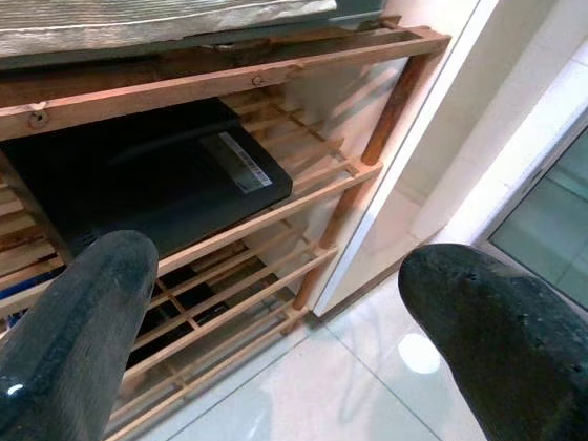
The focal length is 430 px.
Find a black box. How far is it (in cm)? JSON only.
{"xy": [148, 174], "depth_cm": 43.0}
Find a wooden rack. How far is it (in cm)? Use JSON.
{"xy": [231, 77], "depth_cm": 30.2}
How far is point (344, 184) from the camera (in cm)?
58.3
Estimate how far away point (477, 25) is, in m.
0.471
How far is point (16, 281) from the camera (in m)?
0.392
